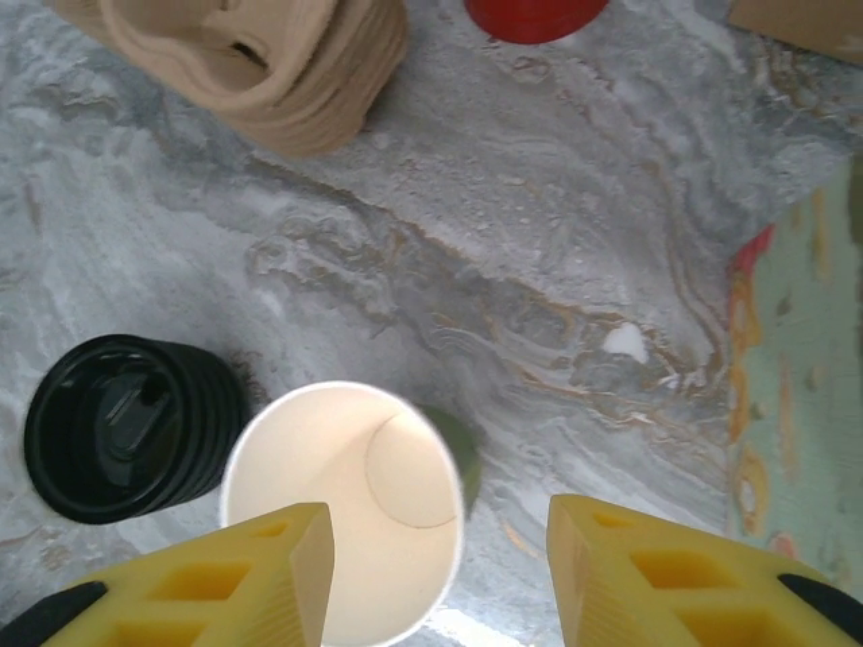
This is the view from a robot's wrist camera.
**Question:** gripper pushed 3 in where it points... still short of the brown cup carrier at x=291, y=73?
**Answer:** Yes

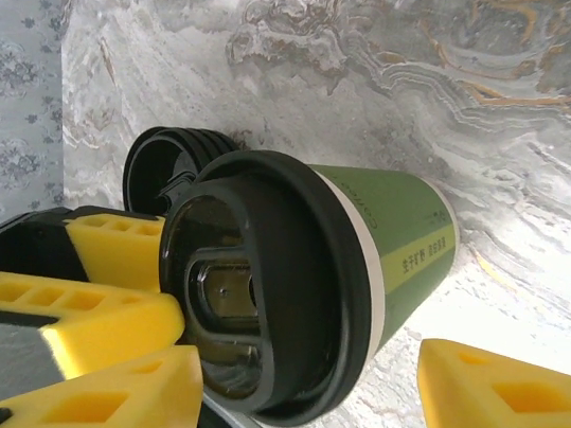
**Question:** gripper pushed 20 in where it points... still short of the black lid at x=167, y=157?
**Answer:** No

